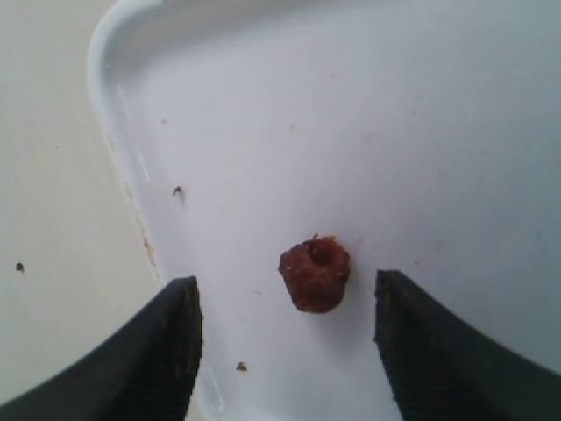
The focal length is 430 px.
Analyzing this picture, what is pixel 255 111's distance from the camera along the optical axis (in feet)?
0.49

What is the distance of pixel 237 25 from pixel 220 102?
0.086ft

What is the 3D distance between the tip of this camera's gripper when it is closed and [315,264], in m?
0.02

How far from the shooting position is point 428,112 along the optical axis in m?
0.13

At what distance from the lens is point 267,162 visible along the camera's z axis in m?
0.15

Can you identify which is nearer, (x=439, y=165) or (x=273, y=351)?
(x=439, y=165)

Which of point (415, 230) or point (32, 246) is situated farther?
point (32, 246)

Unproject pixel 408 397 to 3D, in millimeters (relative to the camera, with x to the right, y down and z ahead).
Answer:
(28, 45, 96)

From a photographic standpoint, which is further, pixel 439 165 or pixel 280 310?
pixel 280 310

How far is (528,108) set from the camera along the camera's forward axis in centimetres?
11.9

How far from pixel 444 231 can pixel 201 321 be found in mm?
80

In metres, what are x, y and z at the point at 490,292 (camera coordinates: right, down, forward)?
(0.067, 0.032, 0.138)

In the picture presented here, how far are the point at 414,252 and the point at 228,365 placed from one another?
0.326 ft

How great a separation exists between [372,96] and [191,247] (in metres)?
0.09

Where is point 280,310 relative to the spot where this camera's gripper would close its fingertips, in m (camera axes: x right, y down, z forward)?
(-0.001, 0.015, 0.051)

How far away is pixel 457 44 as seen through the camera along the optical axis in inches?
4.78

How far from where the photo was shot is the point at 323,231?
6.01 inches

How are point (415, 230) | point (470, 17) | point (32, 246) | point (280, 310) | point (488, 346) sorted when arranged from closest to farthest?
point (488, 346), point (470, 17), point (415, 230), point (280, 310), point (32, 246)

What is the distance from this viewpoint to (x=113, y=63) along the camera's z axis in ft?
0.52

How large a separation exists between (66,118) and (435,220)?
0.500ft

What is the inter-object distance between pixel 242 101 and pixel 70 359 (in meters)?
0.18

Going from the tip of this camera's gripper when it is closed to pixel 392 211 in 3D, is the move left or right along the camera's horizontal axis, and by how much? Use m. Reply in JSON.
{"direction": "right", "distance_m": 0.035}

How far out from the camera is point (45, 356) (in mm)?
242

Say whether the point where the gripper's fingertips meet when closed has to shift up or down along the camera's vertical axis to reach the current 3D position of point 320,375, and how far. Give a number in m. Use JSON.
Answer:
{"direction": "down", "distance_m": 0.042}

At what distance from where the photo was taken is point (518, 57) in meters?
0.12

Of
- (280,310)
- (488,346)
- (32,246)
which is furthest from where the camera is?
(32,246)

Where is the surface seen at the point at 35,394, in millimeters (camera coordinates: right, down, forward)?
(-38, 32, 68)
